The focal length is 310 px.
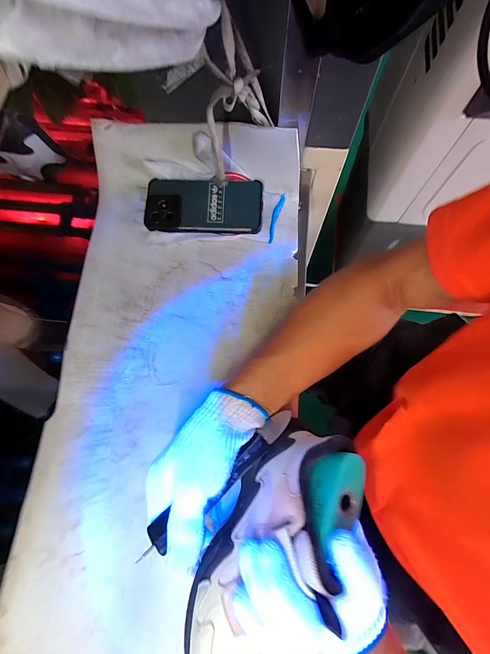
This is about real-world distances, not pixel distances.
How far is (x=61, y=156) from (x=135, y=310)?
0.29 metres

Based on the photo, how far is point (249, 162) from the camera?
17.32 inches

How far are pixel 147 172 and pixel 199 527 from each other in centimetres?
45.2

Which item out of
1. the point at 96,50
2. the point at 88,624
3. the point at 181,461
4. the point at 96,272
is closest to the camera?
the point at 96,50

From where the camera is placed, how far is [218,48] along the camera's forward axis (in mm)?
277

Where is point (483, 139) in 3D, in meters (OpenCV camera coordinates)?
(0.393, -0.310, 0.515)

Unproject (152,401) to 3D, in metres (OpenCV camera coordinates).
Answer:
(-0.114, 0.091, 0.383)

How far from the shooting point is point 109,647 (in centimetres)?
31.3

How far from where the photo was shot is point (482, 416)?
224mm

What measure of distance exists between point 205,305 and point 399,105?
1.936ft

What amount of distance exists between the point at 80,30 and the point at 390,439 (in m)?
0.46

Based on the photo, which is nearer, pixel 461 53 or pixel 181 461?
pixel 181 461

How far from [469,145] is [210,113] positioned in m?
0.47

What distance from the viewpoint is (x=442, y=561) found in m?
0.31

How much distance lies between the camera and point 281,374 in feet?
1.00

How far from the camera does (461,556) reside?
0.28 meters

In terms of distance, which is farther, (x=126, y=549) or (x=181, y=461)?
(x=126, y=549)

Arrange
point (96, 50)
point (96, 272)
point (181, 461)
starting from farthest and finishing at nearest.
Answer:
point (96, 272), point (181, 461), point (96, 50)

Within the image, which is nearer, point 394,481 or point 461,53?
point 394,481

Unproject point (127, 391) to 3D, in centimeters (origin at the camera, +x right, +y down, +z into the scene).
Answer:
(-14.5, 7.9, 38.6)

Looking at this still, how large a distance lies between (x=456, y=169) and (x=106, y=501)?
30.41 inches

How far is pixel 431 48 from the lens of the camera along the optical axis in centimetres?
48.8

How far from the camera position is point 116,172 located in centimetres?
45.5
